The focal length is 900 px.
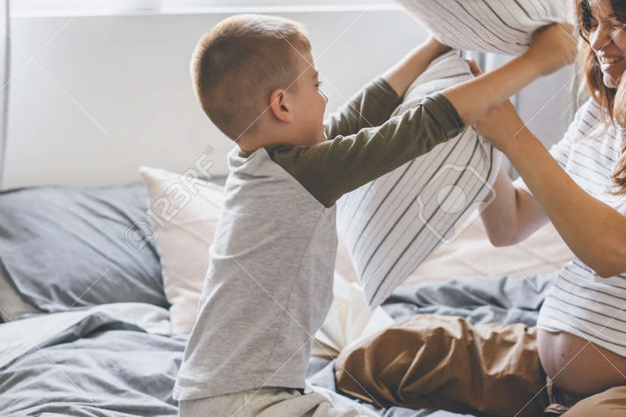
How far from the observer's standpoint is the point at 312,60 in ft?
4.10

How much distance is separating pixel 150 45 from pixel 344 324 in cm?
97

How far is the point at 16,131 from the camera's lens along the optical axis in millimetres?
2338

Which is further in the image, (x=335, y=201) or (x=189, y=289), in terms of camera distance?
(x=189, y=289)

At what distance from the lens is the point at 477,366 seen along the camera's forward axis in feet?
4.96

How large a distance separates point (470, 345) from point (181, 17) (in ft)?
4.09

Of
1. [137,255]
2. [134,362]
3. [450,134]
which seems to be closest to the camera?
[450,134]

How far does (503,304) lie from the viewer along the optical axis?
1937 millimetres

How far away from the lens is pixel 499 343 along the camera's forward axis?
1.53 m

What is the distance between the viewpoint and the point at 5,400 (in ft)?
5.16

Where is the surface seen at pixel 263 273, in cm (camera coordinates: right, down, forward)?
(-7, 9, 123)

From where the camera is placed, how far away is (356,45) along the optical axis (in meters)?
2.45

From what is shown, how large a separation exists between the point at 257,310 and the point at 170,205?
908 mm

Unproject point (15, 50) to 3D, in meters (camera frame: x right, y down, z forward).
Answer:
(-0.75, -0.40, 2.27)

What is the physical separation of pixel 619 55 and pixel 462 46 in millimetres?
234

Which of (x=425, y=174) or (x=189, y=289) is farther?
(x=189, y=289)

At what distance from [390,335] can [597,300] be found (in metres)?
0.37

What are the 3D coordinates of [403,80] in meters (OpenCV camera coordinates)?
(0.15, -0.21, 1.47)

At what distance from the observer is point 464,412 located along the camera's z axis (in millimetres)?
1522

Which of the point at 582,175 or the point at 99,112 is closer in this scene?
the point at 582,175

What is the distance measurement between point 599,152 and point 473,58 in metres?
0.93

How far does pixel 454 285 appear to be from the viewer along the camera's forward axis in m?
1.99

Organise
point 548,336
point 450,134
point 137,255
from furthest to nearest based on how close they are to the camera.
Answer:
point 137,255 → point 548,336 → point 450,134
